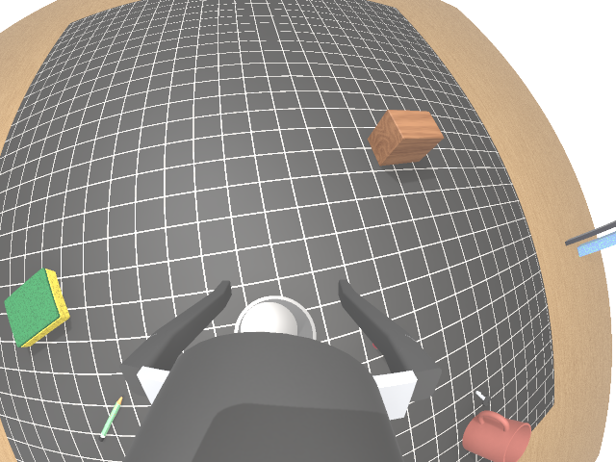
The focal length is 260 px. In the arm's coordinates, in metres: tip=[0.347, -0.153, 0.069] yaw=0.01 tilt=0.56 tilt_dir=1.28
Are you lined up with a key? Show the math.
Key: pixel (484, 398)
Where the gripper would land: (268, 299)
Error right in the image ≈ 0.361 m
Error up in the image ≈ -0.211 m
Image right, in the arm's axes = (cos(yaw), sin(yaw)) = (cos(0.01), sin(0.01)) = (1.000, 0.010)
Image up, in the arm's axes = (-sin(yaw), cos(yaw)) = (-0.010, 1.000)
Move = error right × image right + error up × image up = 0.361 × (1.000, 0.010) + (-0.211) × (-0.010, 1.000) = (0.363, -0.207) m
New position = tip + move = (0.347, -0.153) + (0.363, -0.207) = (0.710, -0.360) m
Length of the move = √(0.363² + (-0.207)²) = 0.418 m
Lined up (within 0.02 m)? 0.418 ≥ 0.02, so no
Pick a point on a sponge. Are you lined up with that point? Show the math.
Sponge: pixel (36, 308)
Where the gripper would land: (268, 299)
Error right in the image ≈ -0.325 m
Error up in the image ≈ -0.043 m
Image right, in the arm's axes = (cos(yaw), sin(yaw)) = (cos(0.01), sin(0.01)) = (1.000, 0.010)
Image up, in the arm's axes = (-sin(yaw), cos(yaw)) = (-0.010, 1.000)
Move = error right × image right + error up × image up = -0.325 × (1.000, 0.010) + (-0.043) × (-0.010, 1.000) = (-0.325, -0.046) m
New position = tip + move = (0.347, -0.153) + (-0.325, -0.046) = (0.022, -0.199) m
Length of the move = √((-0.325)² + (-0.046)²) = 0.328 m
Lined up (within 0.02 m)? 0.328 ≥ 0.02, so no
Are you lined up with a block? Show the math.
Block: pixel (404, 137)
Where the gripper would land: (268, 299)
Error right in the image ≈ 0.175 m
Error up in the image ≈ 0.206 m
Image right, in the arm's axes = (cos(yaw), sin(yaw)) = (cos(0.01), sin(0.01)) = (1.000, 0.010)
Image up, in the arm's axes = (-sin(yaw), cos(yaw)) = (-0.010, 1.000)
Move = error right × image right + error up × image up = 0.175 × (1.000, 0.010) + 0.206 × (-0.010, 1.000) = (0.173, 0.208) m
New position = tip + move = (0.347, -0.153) + (0.173, 0.208) = (0.520, 0.055) m
Length of the move = √(0.173² + 0.208²) = 0.271 m
Lined up (within 0.02 m)? 0.271 ≥ 0.02, so no
